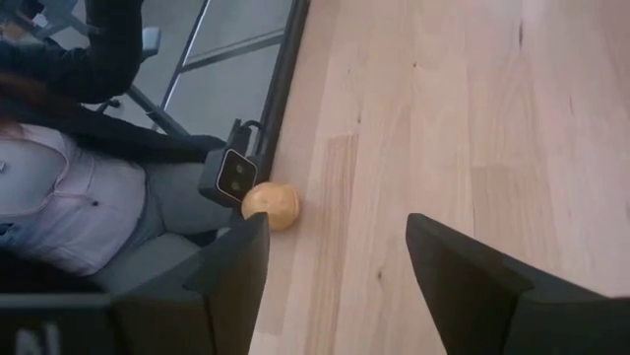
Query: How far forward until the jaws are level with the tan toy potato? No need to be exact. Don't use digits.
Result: one hundred fifty-six millimetres
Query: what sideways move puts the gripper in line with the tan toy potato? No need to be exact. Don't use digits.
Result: forty-seven millimetres to the left
